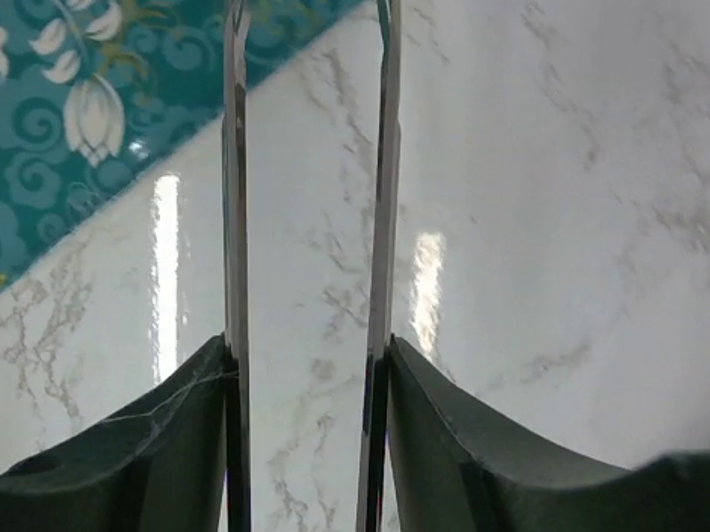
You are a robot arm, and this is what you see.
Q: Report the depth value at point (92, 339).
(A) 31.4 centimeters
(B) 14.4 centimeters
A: A
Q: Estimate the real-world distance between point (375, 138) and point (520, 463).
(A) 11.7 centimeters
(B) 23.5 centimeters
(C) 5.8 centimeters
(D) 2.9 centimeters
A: B
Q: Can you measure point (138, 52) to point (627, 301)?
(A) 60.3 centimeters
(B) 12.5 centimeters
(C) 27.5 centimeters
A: C
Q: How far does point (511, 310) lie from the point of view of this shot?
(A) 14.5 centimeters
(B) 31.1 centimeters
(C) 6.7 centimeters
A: B
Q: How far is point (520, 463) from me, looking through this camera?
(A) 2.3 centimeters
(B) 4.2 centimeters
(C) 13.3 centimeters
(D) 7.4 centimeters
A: D
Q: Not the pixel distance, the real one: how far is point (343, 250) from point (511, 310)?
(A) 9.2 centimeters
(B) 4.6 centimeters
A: A
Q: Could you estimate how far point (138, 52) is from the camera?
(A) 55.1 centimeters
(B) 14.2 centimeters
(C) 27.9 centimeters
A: C
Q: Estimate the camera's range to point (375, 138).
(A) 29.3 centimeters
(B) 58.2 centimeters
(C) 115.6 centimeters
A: A
